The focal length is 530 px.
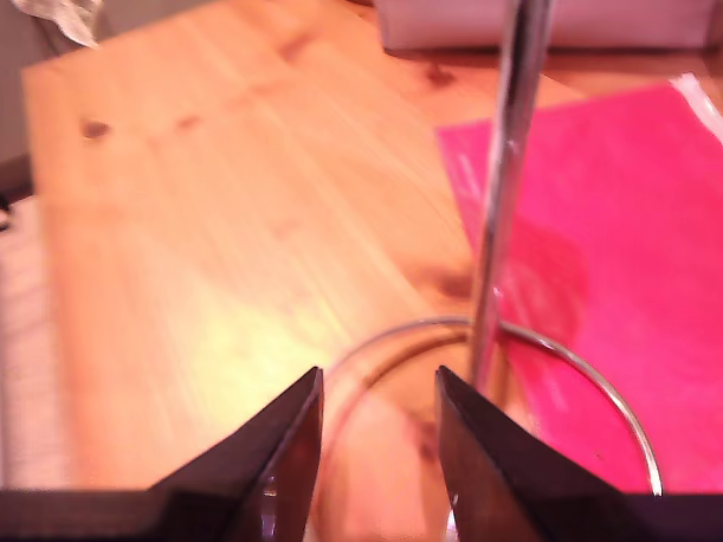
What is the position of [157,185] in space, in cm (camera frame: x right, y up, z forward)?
(-14.3, 6.1, 38.1)

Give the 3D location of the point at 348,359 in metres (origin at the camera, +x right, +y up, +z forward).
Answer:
(-0.006, -0.042, 0.254)

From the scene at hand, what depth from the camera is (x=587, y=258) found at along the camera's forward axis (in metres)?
0.267

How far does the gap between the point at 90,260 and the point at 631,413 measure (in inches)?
12.18

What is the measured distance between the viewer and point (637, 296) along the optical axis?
0.246m

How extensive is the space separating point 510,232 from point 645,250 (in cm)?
6.5

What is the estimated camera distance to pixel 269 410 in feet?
0.348

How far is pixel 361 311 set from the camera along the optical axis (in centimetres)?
27.2

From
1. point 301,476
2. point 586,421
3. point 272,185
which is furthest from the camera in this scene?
point 272,185

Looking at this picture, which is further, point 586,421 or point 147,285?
point 147,285

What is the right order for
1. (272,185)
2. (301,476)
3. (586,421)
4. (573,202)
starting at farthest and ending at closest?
(272,185) → (573,202) → (586,421) → (301,476)

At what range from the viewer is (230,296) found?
0.969 feet

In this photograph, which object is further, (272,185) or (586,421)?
(272,185)

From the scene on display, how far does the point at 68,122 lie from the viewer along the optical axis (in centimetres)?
47.1

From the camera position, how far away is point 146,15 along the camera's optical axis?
1554 millimetres

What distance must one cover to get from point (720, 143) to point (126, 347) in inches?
13.77

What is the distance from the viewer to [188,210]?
35.5 centimetres

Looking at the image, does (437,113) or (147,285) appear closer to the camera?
(147,285)

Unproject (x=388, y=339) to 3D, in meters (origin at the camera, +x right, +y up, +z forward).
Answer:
(0.013, -0.033, 0.258)

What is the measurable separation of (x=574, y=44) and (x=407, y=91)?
0.129m

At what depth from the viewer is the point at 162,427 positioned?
247mm

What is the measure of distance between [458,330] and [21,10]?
5.303 feet

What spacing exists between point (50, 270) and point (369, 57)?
0.971 feet
